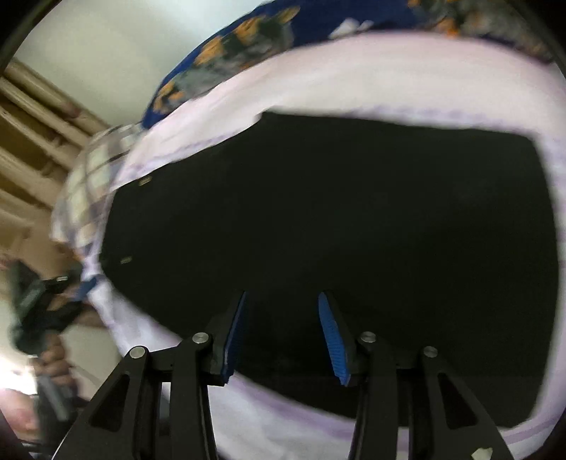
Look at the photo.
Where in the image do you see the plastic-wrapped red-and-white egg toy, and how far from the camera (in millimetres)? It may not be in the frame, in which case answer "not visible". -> not visible
Find which of the lilac sheet seen at (389, 81) and the spot at (161, 131) lies farther from the camera. It may not be in the frame, in which case answer "not visible". -> spot at (161, 131)
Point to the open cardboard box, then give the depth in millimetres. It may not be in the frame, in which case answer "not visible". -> not visible
How far off is the pants seen at (318, 230) from whoever took this picture (millimetres)? Leave out the unit. It may not be in the frame, in which case answer "not visible". -> 146
